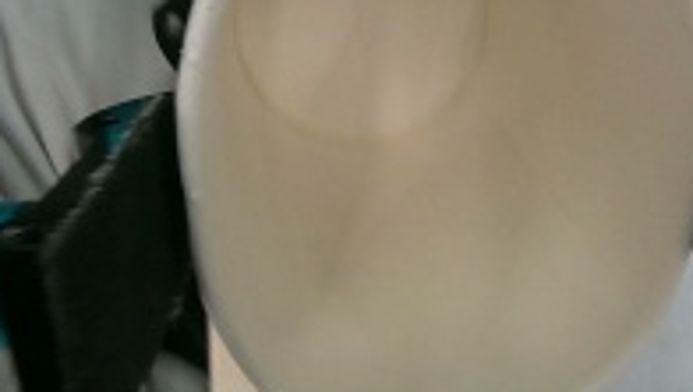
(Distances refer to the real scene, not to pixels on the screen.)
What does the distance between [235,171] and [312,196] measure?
0.033 metres

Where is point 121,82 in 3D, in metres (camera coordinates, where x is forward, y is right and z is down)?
(0.334, -0.095, -0.049)

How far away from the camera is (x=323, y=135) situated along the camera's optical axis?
15.6 centimetres

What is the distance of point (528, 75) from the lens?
138 mm

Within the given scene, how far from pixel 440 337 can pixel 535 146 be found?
0.134 feet

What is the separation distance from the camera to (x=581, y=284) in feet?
0.387

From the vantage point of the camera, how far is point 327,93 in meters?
0.155

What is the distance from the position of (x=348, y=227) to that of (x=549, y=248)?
0.035 metres

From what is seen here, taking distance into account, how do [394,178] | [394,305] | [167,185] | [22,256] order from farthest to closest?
1. [394,178]
2. [394,305]
3. [167,185]
4. [22,256]

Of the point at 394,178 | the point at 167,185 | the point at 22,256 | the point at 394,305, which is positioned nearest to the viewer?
the point at 22,256

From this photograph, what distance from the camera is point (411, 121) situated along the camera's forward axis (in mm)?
158

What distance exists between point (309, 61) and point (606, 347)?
7.8 cm

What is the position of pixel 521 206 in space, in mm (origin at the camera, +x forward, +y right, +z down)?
(134, 31, 2)

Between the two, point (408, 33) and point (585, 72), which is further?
point (408, 33)

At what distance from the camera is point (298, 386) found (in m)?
0.100

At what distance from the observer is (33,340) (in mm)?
76

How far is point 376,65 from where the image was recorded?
0.503 feet

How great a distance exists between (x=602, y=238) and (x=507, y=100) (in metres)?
0.036

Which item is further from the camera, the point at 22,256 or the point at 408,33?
the point at 408,33

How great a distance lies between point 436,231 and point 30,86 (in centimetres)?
24.8

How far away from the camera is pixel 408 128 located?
157mm

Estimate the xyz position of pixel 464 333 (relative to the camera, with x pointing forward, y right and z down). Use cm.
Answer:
(11.9, 1.9, 2.1)

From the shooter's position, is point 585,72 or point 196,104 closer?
point 196,104
